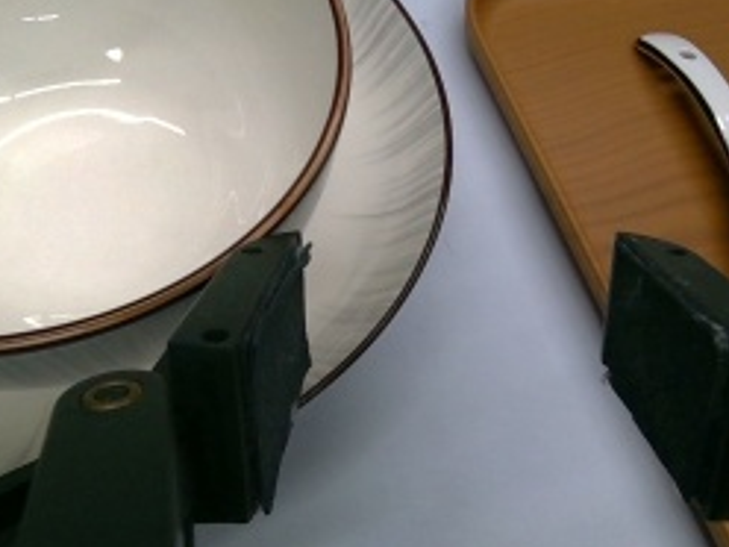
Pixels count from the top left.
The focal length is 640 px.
Camera-to-plate at (386, 207) range? Use a full sentence.
Answer:
The plate at (386, 207) lies at roughly 170 millimeters from the camera.
Camera-to-point at (527, 510) range? Use a full sentence.
Answer:
The point at (527, 510) lies at roughly 150 millimeters from the camera.
Camera-to-point at (480, 389) range? Use a full sentence.
Answer:
The point at (480, 389) lies at roughly 162 millimeters from the camera.
Camera-to-point at (42, 195) range? Use a full sentence.
Answer:
The point at (42, 195) lies at roughly 167 millimeters from the camera.
Camera-to-point at (180, 422) range? Use a full sentence.
Answer:
The point at (180, 422) lies at roughly 75 millimeters from the camera.
Camera-to-point at (148, 410) range? Use a full sentence.
Answer:
The point at (148, 410) lies at roughly 70 millimeters from the camera.
